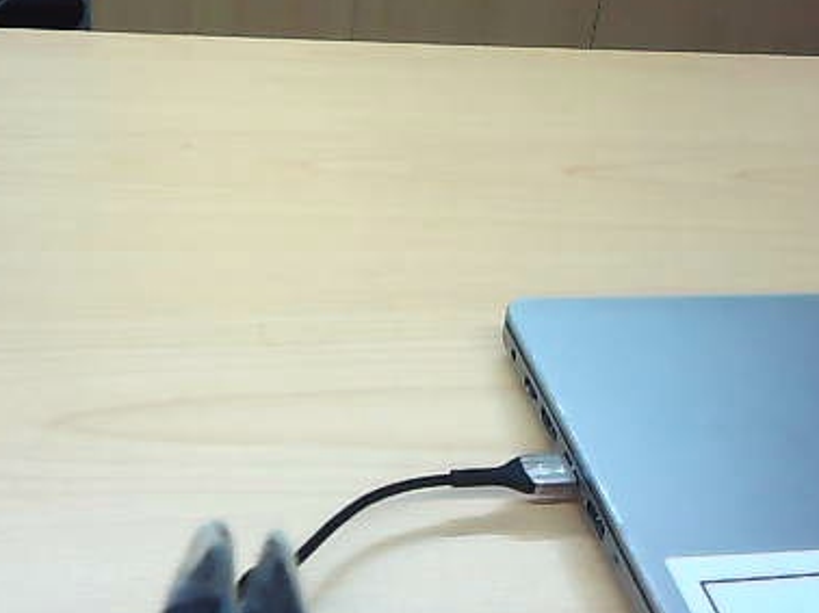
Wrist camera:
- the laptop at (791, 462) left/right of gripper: right
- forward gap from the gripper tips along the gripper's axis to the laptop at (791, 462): 18 cm
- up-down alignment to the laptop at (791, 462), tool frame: 16 cm down
